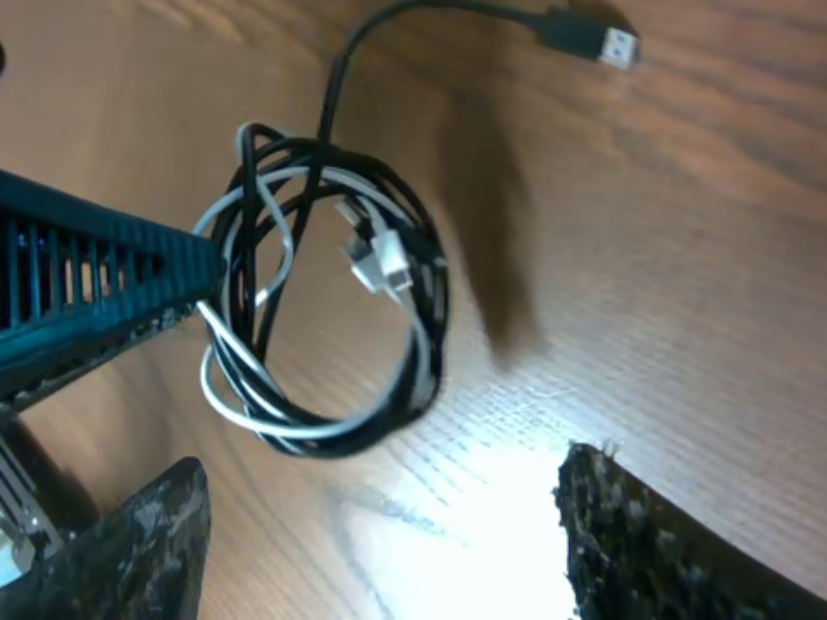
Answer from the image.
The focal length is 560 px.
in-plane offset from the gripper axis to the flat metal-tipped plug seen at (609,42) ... 4 in right, 3 in up
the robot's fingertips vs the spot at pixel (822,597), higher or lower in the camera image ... higher
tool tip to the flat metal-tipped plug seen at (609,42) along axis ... 7 in
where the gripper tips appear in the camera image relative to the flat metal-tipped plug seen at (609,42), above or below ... below
